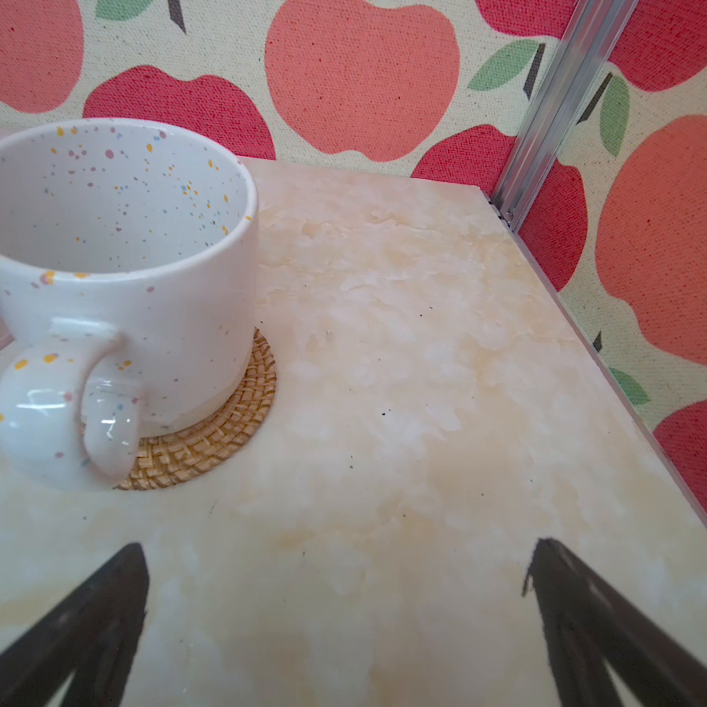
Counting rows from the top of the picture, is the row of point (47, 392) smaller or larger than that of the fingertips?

Smaller

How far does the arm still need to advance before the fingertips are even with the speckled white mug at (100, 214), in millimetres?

Around 113 mm

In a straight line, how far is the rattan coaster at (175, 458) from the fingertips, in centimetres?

Around 10.6 cm

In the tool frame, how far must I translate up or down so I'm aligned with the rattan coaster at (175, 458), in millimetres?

Down by 32 mm

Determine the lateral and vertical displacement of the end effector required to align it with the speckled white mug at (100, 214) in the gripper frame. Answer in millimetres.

Left by 104 mm / up by 57 mm

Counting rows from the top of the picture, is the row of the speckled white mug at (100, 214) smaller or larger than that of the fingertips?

Smaller

